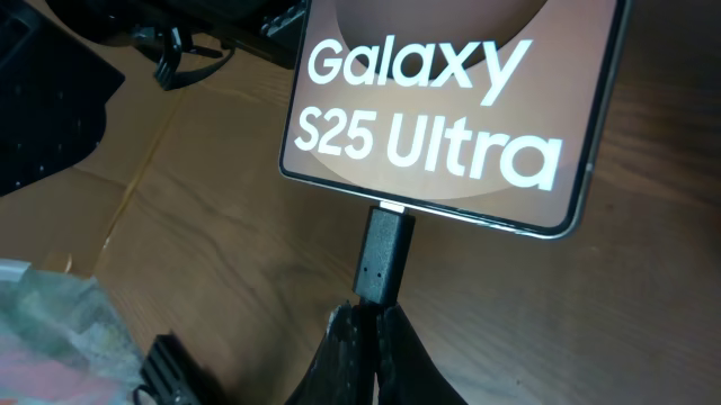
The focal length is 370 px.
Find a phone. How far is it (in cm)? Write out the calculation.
Pixel: (452, 89)
Edge pixels: (297, 65), (602, 122)
Size in pixels = √((602 − 297)² + (122 − 65)²) = 310 px
Real size ≈ 6.9 cm
Depth = focal length × real size / size in pixels = 370 × 6.9 / 310 = 8.2 cm
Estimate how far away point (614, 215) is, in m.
0.276
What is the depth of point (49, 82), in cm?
15.1
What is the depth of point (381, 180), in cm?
8.3
